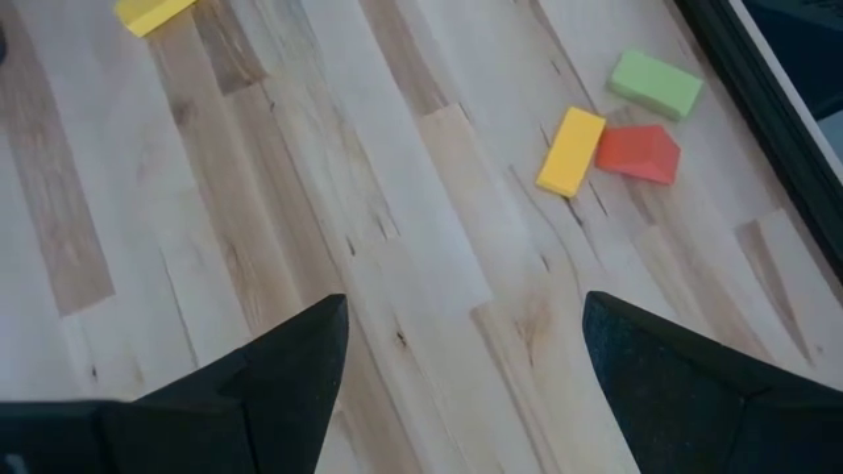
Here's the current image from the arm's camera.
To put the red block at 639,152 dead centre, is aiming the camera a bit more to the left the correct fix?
no
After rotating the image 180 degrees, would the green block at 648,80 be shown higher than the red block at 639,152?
no
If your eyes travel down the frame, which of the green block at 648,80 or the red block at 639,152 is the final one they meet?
the red block
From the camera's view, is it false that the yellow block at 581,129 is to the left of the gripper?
yes
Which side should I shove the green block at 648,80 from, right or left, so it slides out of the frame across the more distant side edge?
right
